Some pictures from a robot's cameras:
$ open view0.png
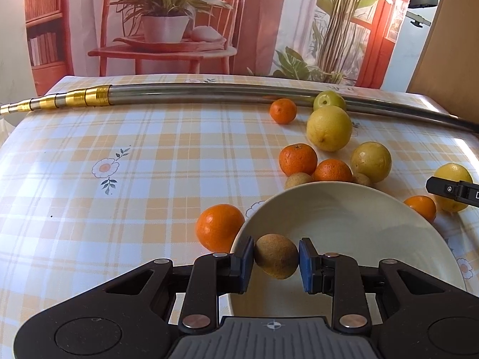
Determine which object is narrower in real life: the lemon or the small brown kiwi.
the small brown kiwi

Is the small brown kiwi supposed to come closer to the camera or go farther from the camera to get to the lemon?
farther

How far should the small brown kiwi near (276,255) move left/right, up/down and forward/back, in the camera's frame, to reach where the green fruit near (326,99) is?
7.0 cm to the right, 15.0 cm up, 22.5 cm forward

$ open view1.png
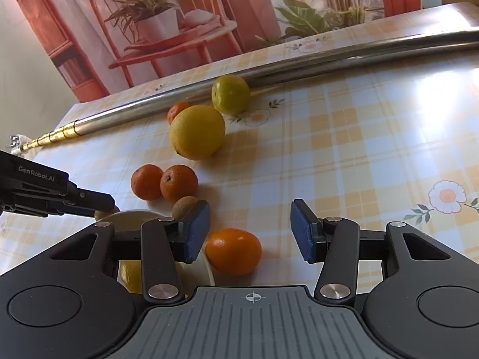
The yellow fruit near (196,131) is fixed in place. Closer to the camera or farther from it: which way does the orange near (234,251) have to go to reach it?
farther

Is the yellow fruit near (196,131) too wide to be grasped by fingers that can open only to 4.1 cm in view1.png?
yep

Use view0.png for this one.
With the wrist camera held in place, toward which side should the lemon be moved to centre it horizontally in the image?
left

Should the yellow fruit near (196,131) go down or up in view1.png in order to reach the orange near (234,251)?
down

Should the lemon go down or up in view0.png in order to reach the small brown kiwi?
down

